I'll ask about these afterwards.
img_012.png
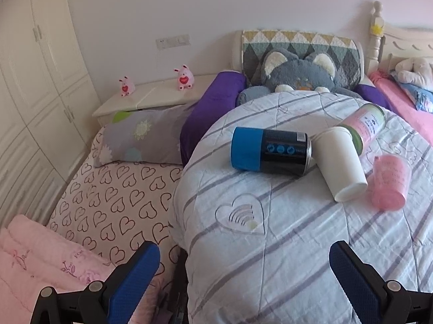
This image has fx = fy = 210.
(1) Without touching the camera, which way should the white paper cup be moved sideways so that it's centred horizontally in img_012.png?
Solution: Left
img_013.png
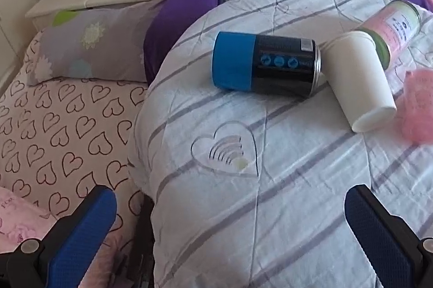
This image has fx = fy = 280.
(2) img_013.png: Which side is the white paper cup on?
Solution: Right
